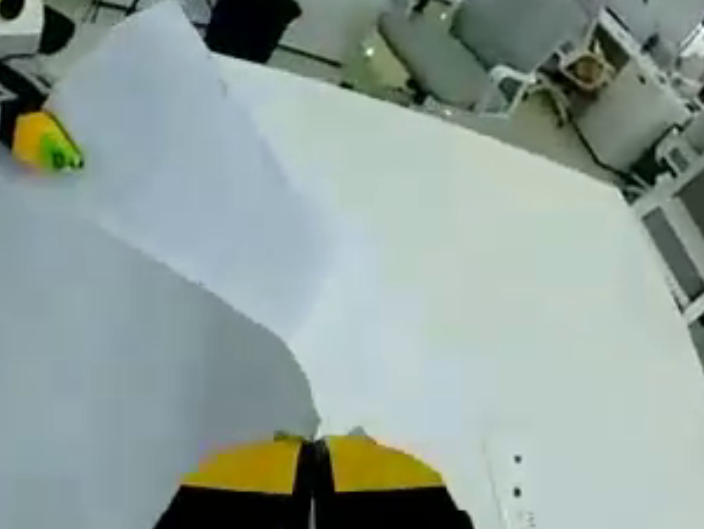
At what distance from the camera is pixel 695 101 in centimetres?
335.1

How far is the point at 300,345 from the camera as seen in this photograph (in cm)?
38.0

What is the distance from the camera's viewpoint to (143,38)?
0.783ft

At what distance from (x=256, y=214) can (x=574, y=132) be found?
12.435ft

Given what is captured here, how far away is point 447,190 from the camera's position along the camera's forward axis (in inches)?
23.64

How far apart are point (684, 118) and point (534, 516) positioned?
3.649 m

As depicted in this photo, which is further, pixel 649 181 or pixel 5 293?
pixel 649 181

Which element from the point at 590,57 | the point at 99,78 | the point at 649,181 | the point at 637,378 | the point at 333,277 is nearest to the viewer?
the point at 99,78

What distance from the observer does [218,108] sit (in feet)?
0.814

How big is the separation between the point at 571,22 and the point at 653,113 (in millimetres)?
1814

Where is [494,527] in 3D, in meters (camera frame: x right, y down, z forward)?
(0.125, 0.227, 0.368)

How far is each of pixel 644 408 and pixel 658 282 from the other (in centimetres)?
33.8

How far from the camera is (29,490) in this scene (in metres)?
0.222

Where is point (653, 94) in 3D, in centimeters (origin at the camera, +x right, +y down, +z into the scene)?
(212.2, -110.5, 280.5)

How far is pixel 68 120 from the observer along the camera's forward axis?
25.3cm

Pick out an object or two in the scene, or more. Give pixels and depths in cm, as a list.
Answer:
- papers (66, 352): 27.1 cm
- desk (546, 352): 52.3 cm

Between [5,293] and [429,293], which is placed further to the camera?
[429,293]

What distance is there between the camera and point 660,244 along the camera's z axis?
63.80 inches
